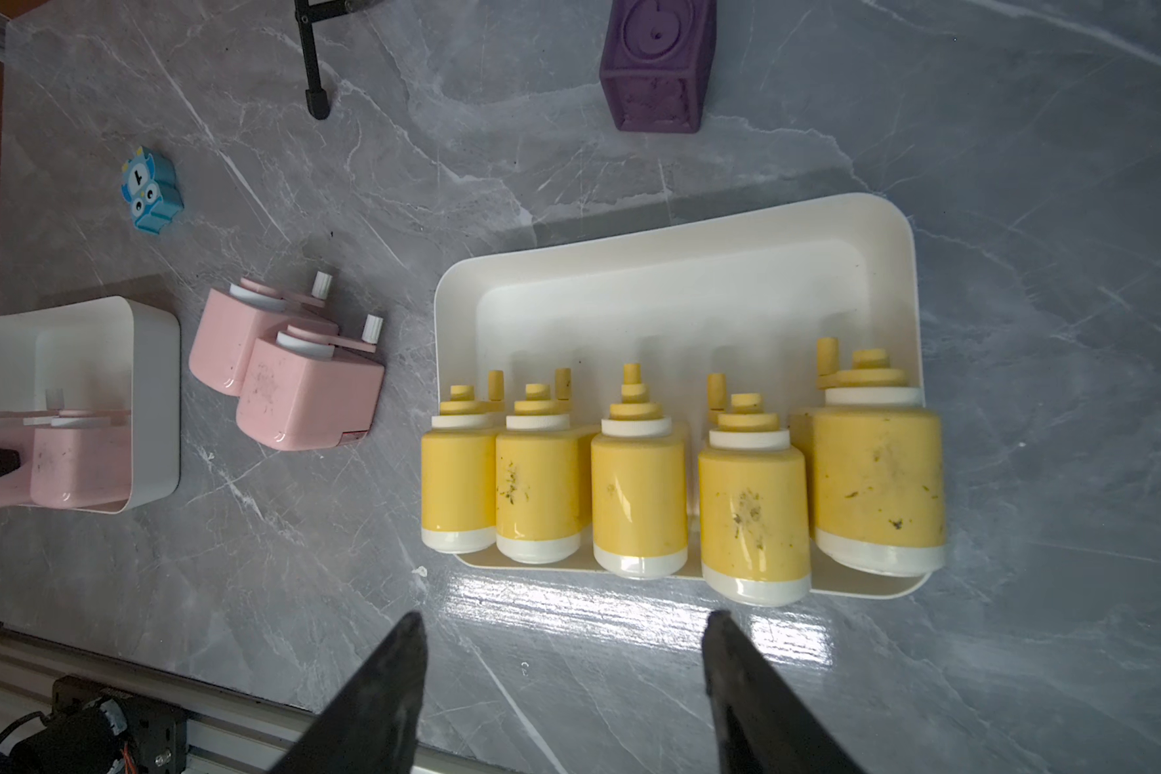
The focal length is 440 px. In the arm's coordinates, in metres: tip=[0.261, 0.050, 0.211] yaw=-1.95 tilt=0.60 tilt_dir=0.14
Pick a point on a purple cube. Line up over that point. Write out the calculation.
Purple cube: at (660, 37)
Spot straight below the gripper: (647, 515)
Error right in the picture ≈ 0.003 m
Error up in the picture ≈ 0.236 m
Picture right, in the arm's axes = (cos(yaw), sin(yaw)) = (cos(-1.95), sin(-1.95)) = (-0.370, -0.929)
Picture up, in the arm's axes = (-sin(yaw), cos(yaw)) = (0.929, -0.370)
Move = error right * picture right + error up * picture up = 0.003 * (-0.370, -0.929) + 0.236 * (0.929, -0.370) = (0.218, -0.090) m
Goal = tip + move = (0.261, 0.050) + (0.218, -0.090) = (0.479, -0.040) m
Distance to move = sqrt(0.218^2 + (-0.090)^2) = 0.236 m
Lined up before the move (within 0.02 m)? 0.236 >= 0.02, so no
